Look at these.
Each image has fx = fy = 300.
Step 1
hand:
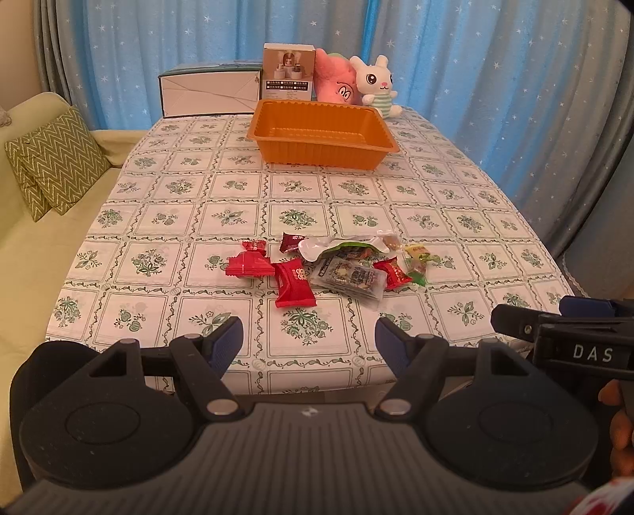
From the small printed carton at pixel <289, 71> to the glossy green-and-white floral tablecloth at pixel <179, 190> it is 0.451 metres.
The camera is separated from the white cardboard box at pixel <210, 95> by 0.672 metres.
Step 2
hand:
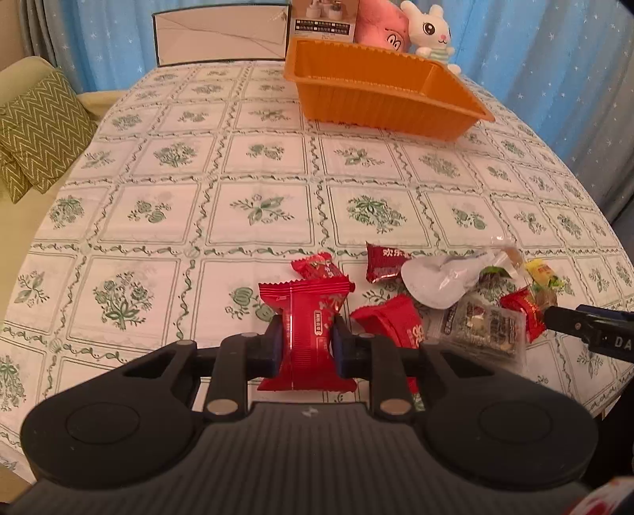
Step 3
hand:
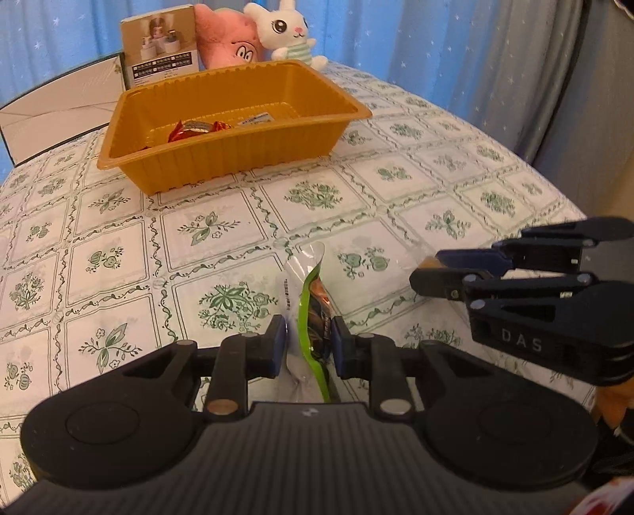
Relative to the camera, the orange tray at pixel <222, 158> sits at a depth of 0.271 metres.
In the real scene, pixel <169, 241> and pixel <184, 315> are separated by 0.077 metres, point to point.
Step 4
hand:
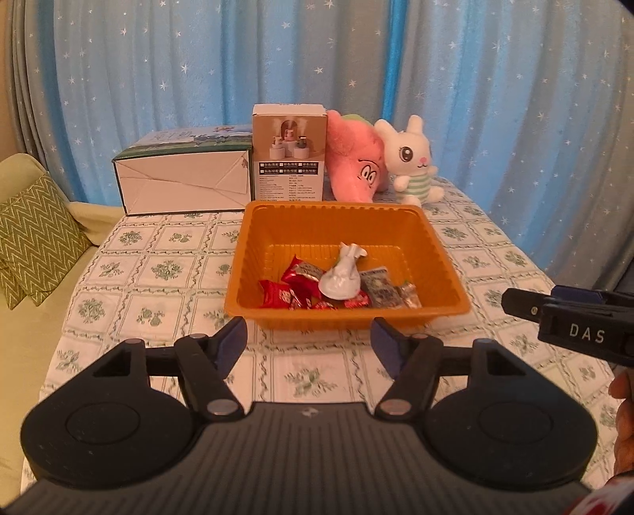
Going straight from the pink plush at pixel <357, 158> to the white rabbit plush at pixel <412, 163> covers 0.109 metres.
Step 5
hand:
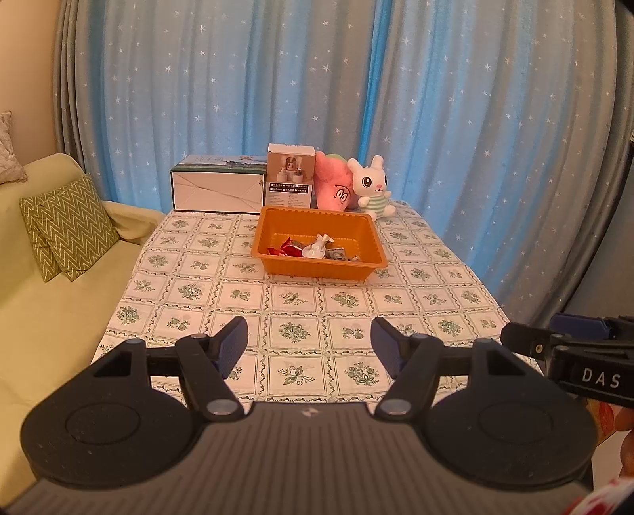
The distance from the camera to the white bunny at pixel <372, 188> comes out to 0.831 metres.
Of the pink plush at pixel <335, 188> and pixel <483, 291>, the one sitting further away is the pink plush at pixel <335, 188>.
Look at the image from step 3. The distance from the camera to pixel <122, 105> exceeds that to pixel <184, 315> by 0.093 metres.
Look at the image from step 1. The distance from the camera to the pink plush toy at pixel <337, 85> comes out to 0.717 metres.
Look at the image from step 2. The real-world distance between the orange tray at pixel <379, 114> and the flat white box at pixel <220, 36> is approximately 0.387 metres.
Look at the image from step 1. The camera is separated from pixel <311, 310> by 0.330 metres.
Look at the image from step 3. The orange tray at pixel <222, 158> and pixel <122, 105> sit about 0.177 metres from each other.
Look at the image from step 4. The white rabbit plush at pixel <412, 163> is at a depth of 0.528 metres.
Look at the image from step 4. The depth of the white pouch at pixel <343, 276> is 0.381 metres.
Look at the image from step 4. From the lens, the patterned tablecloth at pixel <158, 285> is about 0.388 metres away.
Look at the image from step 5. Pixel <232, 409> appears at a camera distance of 0.059 metres.
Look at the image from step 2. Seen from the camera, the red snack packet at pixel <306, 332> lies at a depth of 0.137 metres.
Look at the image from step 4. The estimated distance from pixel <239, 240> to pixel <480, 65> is 0.788 metres.
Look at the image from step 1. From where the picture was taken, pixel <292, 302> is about 0.323 metres away.
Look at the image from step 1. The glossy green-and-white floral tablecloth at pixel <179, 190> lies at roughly 0.466 metres from the camera.
